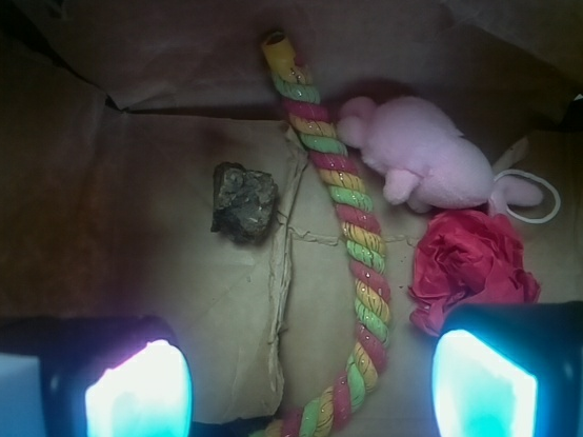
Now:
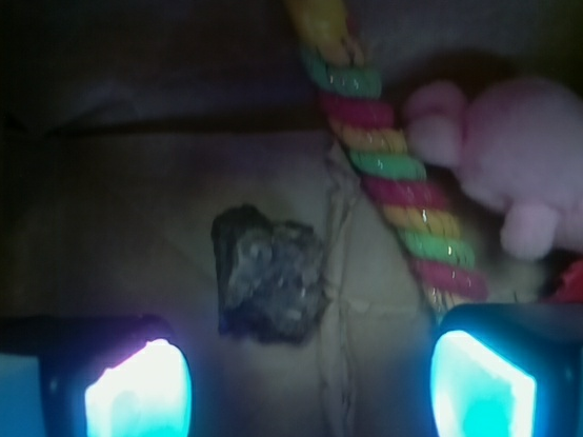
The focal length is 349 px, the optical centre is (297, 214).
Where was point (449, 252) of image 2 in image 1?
[353, 198]
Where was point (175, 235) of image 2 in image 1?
[191, 178]
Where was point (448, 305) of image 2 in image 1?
[352, 233]
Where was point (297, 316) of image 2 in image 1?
[255, 221]
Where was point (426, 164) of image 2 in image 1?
[347, 146]
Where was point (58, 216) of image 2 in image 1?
[122, 161]
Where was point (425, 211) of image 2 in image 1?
[342, 172]
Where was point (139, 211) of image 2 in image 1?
[171, 162]
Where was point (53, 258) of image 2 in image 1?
[116, 185]
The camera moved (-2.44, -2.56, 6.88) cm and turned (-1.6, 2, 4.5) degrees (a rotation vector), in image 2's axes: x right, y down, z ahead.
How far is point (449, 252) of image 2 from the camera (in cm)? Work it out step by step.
Match in image 1: (353, 198)
Lens distortion: small
Without the rotation = (353, 198) rotated by (1.6, -2, -4.5) degrees = (339, 184)
Shift in x = 339 - 449 = -110 px
Pixels from centre = 339 - 297 = 42 px
Depth = (focal length × move right - pixels from centre × move ahead) / shift = (349 × (-2.44) - 42 × 6.88) / (-110) = (-851.56 - 288.96) / (-110) = -1140.52 / (-110) = 10.4 cm
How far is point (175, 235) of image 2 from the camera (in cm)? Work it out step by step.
Match in image 1: (191, 178)
Lens distortion: small
Without the rotation = (191, 178) rotated by (1.6, -2, -4.5) degrees = (174, 177)
Shift in y = 177 - 235 = -58 px
Pixels from centre = 177 - 214 = -37 px
Depth = (focal length × move down - pixels from centre × move ahead) / shift = (349 × (-2.56) - (-37) × 6.88) / (-58) = (-893.44 - (-254.56)) / (-58) = -638.88 / (-58) = 11.0 cm
